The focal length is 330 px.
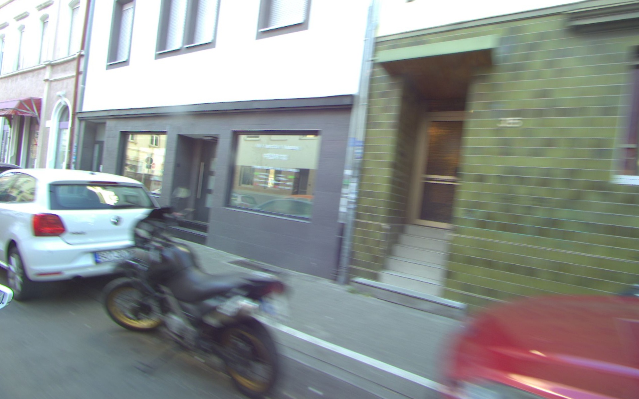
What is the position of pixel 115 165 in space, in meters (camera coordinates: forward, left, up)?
(9.63, 6.03, 1.20)

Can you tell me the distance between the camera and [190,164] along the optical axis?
8636 mm

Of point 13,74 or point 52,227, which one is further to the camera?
point 13,74

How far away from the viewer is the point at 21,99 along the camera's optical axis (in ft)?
41.7

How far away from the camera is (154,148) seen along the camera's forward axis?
30.3ft

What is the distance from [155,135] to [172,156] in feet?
3.90

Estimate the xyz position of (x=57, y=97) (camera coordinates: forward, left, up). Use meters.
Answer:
(12.09, 9.70, 3.92)

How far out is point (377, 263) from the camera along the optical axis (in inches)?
209

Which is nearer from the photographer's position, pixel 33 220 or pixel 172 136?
pixel 33 220

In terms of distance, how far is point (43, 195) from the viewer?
3.75m

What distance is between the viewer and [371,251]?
537 centimetres

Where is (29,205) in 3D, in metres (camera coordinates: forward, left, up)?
(3.79, 3.36, 0.03)

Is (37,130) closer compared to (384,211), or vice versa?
(384,211)

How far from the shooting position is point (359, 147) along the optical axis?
5.51 meters

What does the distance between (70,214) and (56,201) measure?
22 cm

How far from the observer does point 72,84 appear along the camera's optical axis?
1157 centimetres

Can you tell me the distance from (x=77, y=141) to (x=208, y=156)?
230 inches

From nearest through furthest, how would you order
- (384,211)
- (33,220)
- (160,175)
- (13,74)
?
(33,220), (384,211), (160,175), (13,74)

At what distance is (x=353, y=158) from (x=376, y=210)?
3.08ft

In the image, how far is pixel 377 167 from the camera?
541cm

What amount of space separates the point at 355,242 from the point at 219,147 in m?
3.89

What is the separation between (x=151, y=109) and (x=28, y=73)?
974 centimetres

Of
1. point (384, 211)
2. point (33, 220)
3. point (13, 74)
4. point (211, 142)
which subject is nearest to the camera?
point (33, 220)
